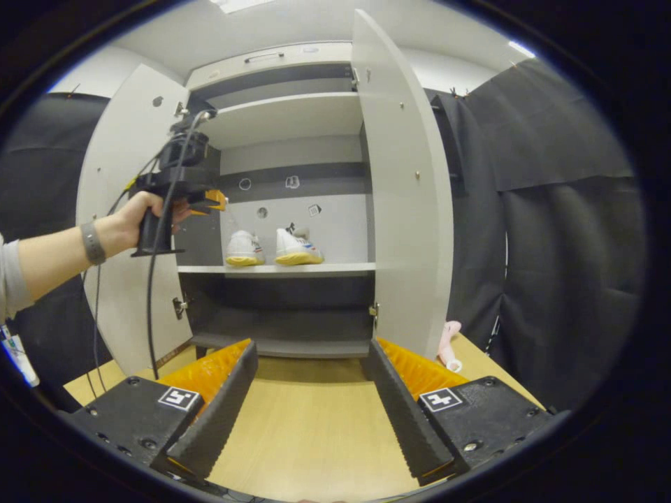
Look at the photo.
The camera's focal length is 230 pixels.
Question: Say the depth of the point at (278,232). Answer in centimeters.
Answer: 43.7 centimeters.

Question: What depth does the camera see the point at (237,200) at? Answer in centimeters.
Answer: 68.6 centimeters.

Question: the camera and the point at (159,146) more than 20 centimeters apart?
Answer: Yep.

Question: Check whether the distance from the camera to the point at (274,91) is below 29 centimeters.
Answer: Nope.

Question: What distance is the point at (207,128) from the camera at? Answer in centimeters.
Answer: 46.4 centimeters.

